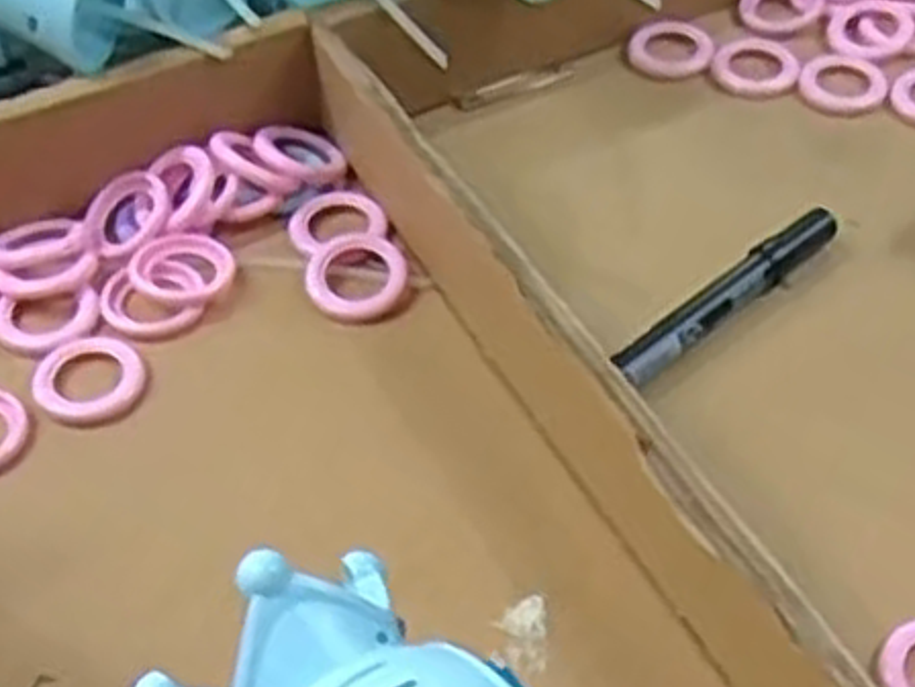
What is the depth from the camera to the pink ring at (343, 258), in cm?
50.7
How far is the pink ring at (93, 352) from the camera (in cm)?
47.5
